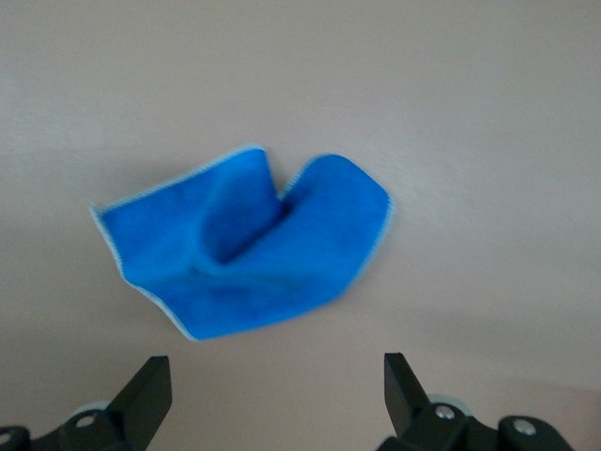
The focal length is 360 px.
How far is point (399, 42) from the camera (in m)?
0.291
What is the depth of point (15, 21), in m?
0.299
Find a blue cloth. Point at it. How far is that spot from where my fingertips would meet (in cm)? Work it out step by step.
Where the fingertips would meet: at (278, 359), depth ≈ 16.4 cm
Blue cloth: at (232, 256), depth ≈ 28.0 cm
Forward = object depth - fingertip depth = 28.0 - 16.4 = 11.6 cm
Right of the fingertips ≈ -4.3 cm
Down from the fingertips ≈ -3.7 cm
Total distance = sqrt(forward^2 + right^2 + down^2) = sqrt(11.6^2 + (-4.3)^2 + (-3.7)^2) = 12.9 cm
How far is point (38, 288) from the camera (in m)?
0.321
